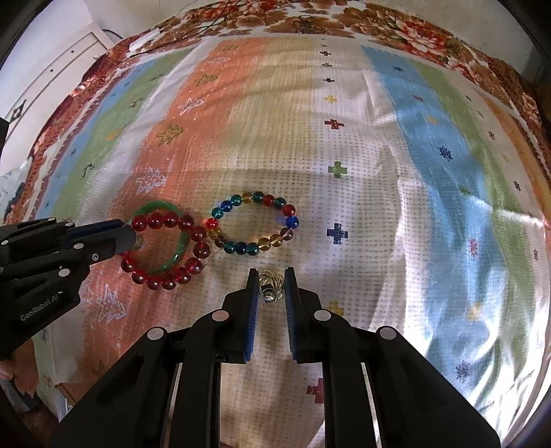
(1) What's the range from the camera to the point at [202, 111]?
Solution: Somewhere near 23.0 centimeters.
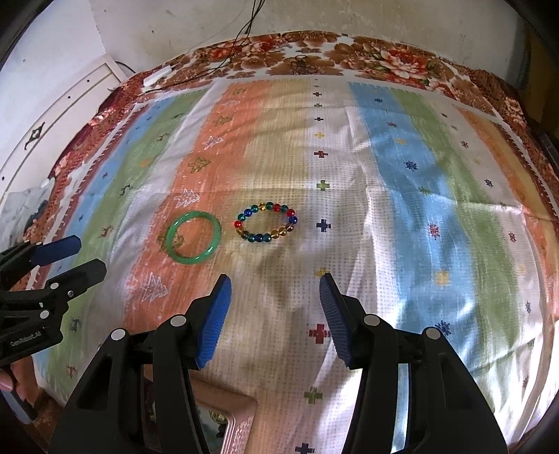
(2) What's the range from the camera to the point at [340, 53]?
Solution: Somewhere near 52.0 centimeters.
